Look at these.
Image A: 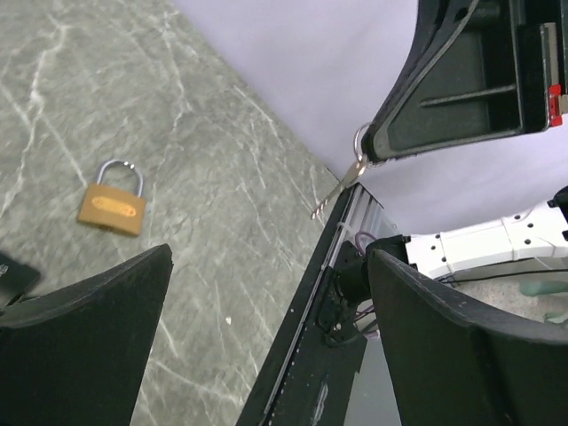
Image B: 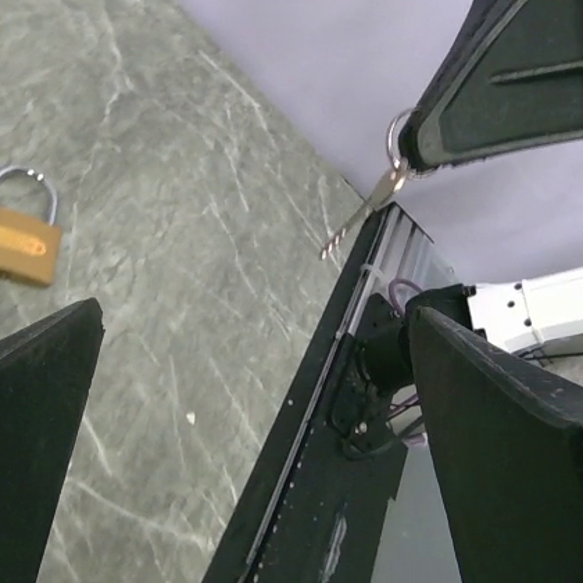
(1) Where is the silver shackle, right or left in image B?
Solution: left
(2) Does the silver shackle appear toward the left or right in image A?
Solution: left
